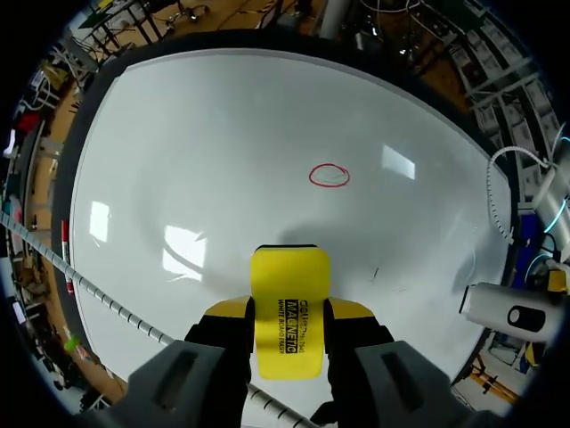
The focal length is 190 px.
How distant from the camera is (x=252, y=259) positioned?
0.102 meters

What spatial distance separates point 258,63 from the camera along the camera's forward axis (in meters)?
0.168

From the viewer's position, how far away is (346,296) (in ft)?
0.563

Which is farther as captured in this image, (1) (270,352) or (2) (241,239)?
(2) (241,239)

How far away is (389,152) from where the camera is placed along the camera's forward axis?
0.576 feet

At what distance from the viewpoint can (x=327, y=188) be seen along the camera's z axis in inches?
6.71

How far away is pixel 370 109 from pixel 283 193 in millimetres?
143

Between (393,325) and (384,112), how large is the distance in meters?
0.255

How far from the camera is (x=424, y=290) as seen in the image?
0.589 feet

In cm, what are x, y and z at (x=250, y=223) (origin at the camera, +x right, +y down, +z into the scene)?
(-3.5, 0.5, 16.5)

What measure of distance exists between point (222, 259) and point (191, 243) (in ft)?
0.110

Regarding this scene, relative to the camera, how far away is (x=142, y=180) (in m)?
0.156

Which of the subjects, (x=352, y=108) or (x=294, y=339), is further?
(x=352, y=108)

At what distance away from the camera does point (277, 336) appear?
0.316 ft

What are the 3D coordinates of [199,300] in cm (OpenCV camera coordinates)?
(-9.0, 8.3, 16.1)

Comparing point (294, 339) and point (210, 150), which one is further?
point (210, 150)

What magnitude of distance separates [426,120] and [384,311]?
9.94 inches

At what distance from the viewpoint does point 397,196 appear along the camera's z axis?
176 mm

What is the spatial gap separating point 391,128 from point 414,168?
0.173 ft

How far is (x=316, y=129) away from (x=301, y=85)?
6.1 centimetres

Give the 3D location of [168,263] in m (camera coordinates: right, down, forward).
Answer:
(-0.123, 0.046, 0.158)
